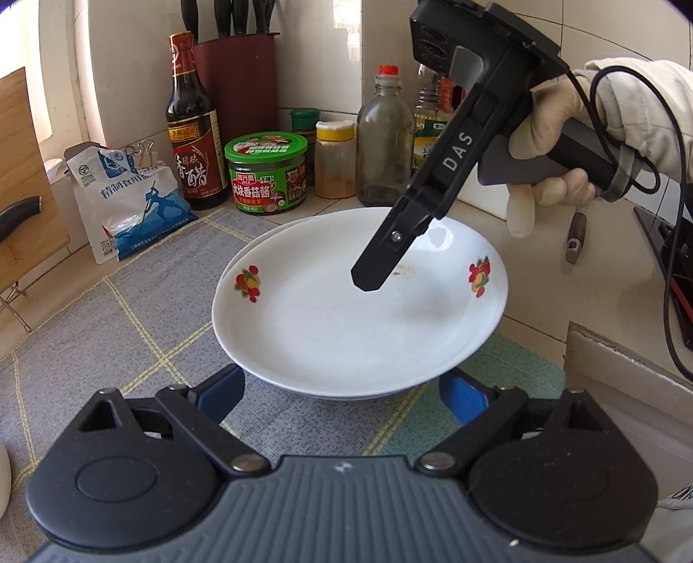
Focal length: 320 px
[request] Give the pixel coordinates of a spice jar.
[reply] column 333, row 160
[request] Where along the depth axis is pixel column 361, row 156, counting from the camera? Round it. Answer in a sentence.
[reply] I'd estimate 0.35 metres.
[request] So how far away from us is the vinegar bottle at pixel column 190, row 130 in this picture? Round it. Tell me briefly.
[reply] 0.33 metres or so.
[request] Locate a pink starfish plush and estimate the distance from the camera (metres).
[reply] I can't tell, because I don't see any pink starfish plush.
[request] If I drew a straight line from pixel column 400, row 183 to pixel column 245, row 111, how long would it be? Round it. Tell me briefly.
[reply] Around 0.24 metres.
